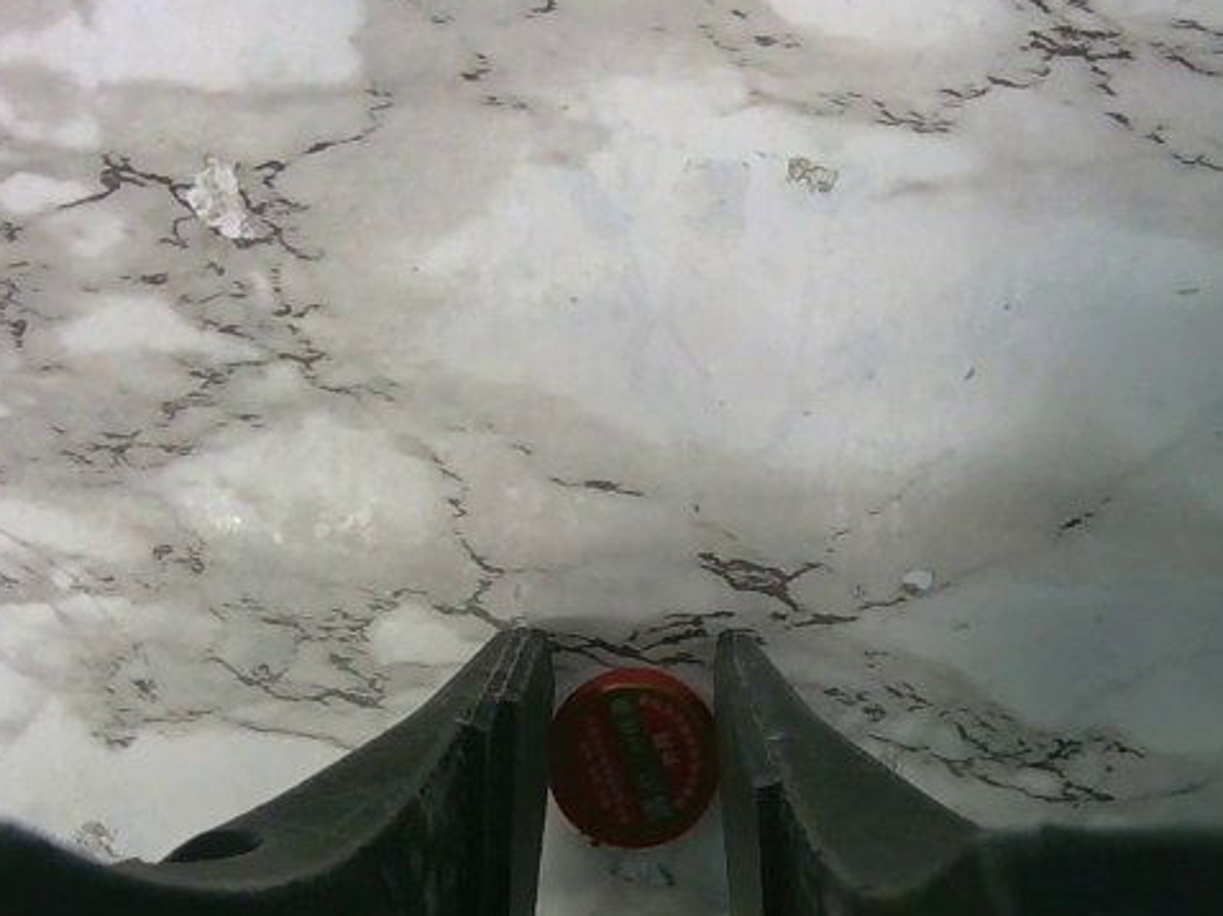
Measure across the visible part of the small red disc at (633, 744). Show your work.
Actual size ≈ 2.6 cm
Edge pixels: (633, 671), (633, 848)
Size in the image = 848 - 671 = 177 px
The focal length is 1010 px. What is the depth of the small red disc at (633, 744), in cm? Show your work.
Distance from the camera = focal length · actual size / size in the image = 1010 · 2.6 / 177 = 14.8 cm
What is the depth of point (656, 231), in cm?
15.1
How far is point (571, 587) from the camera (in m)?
0.154
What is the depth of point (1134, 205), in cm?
14.9
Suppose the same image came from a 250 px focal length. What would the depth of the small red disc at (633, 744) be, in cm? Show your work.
Distance from the camera = focal length · actual size / size in the image = 250 · 2.6 / 177 = 3.7 cm
